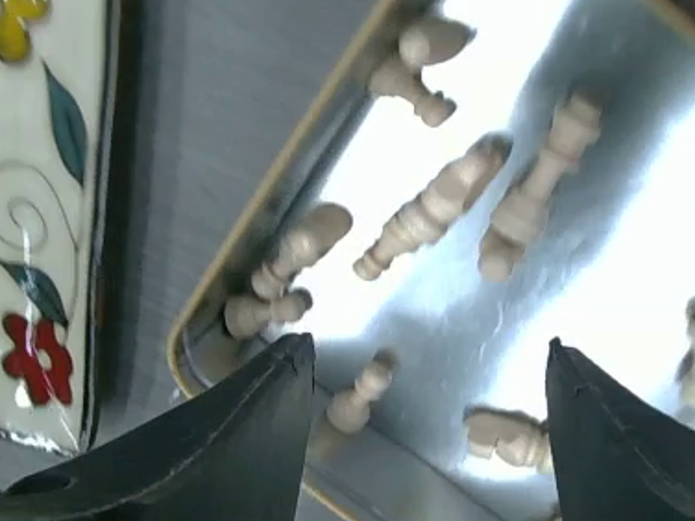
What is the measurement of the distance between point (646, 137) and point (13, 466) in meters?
0.317

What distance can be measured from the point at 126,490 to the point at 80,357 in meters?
0.238

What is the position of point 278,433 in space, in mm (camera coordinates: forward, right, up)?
(122, -11, -29)

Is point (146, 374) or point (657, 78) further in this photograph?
point (146, 374)

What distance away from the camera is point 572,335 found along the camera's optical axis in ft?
0.823

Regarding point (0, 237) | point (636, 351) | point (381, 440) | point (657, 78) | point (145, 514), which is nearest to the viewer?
point (145, 514)

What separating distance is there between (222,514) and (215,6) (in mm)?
208

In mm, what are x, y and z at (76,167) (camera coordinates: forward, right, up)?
(273, -96, 33)

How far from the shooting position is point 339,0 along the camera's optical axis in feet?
0.803

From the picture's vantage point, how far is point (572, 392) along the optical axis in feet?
0.383

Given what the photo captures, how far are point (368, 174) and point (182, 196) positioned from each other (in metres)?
0.077

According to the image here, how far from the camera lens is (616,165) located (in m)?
0.228

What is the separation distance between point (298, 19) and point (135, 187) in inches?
3.67

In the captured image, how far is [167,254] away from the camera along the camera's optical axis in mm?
296

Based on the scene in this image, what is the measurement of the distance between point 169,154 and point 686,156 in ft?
0.608

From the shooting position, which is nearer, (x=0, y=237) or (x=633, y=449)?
(x=633, y=449)

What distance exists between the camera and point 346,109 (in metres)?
0.241

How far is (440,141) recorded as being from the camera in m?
0.244

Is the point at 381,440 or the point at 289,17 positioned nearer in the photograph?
the point at 289,17

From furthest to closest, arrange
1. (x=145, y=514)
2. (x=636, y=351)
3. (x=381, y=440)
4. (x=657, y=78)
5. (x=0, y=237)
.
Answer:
(x=0, y=237) > (x=381, y=440) > (x=636, y=351) > (x=657, y=78) > (x=145, y=514)

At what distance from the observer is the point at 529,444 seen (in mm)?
254

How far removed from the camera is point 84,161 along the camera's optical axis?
0.270 m

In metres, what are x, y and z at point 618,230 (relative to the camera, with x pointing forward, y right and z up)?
(0.234, 0.091, 0.010)
